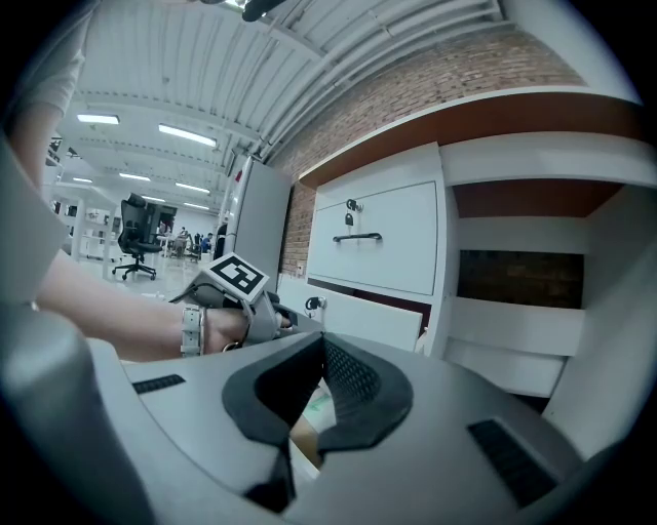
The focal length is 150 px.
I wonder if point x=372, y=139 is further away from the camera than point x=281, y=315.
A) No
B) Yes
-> B)
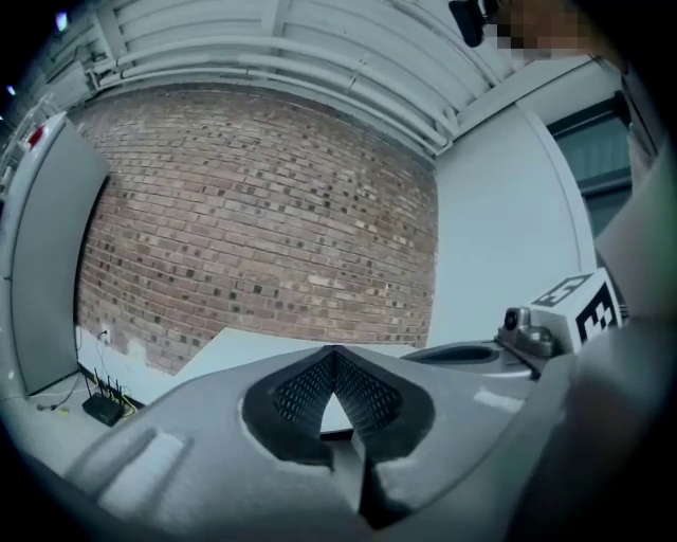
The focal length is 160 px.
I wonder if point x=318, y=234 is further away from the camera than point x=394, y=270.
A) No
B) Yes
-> A)
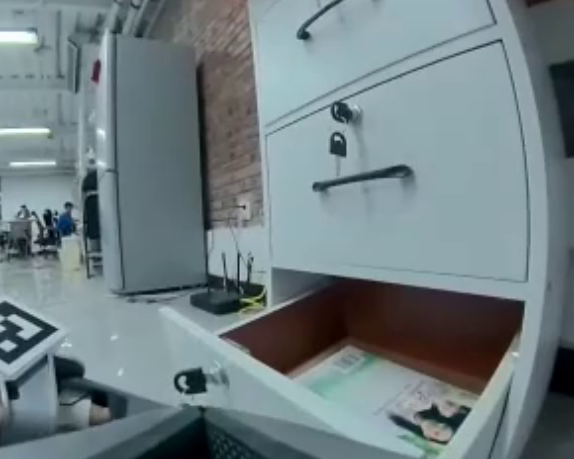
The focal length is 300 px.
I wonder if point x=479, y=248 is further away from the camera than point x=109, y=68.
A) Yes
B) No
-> B)
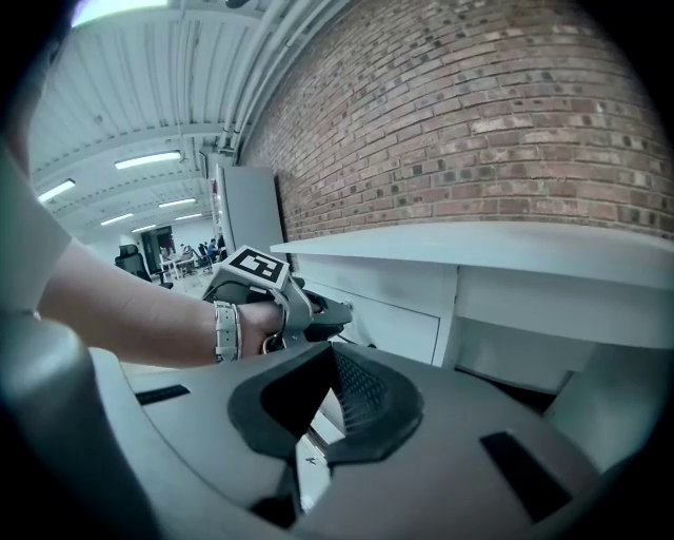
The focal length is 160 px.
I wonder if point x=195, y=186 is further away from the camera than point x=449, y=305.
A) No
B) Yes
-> B)
